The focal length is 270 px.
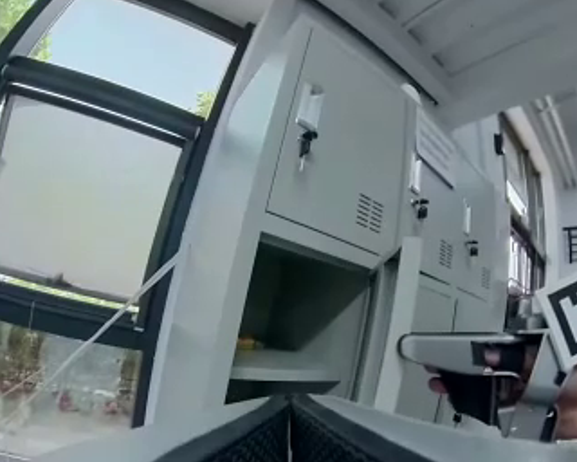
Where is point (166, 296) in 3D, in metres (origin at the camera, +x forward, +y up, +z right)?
(0.911, -0.230, -0.438)

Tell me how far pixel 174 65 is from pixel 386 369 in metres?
1.467

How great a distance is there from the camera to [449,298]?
632mm

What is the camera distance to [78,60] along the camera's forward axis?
0.958 metres

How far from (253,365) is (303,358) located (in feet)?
0.607

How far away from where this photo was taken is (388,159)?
0.562 meters

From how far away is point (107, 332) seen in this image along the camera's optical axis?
0.795m

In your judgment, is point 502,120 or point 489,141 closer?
point 489,141

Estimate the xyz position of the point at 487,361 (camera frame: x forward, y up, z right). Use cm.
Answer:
(17.6, -10.3, 16.3)

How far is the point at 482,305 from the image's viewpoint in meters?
0.741

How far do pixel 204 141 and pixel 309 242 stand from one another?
0.840 metres

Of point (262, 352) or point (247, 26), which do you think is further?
point (247, 26)

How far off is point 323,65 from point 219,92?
0.787 meters

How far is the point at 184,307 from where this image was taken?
57.1 centimetres

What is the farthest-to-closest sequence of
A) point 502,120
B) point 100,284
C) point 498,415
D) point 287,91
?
point 502,120 > point 100,284 > point 287,91 > point 498,415

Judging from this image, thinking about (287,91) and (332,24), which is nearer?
(287,91)

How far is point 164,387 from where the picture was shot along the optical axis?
56.5 centimetres

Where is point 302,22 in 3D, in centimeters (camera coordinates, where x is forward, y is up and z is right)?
(50.4, 43.7, 2.6)

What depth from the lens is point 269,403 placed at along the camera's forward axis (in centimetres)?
9.1

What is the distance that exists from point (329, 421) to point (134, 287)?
1.133m

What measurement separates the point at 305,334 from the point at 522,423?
0.540 metres

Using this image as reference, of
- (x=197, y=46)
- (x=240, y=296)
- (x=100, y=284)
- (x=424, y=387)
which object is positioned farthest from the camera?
(x=197, y=46)

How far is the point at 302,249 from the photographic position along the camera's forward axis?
1.435 feet
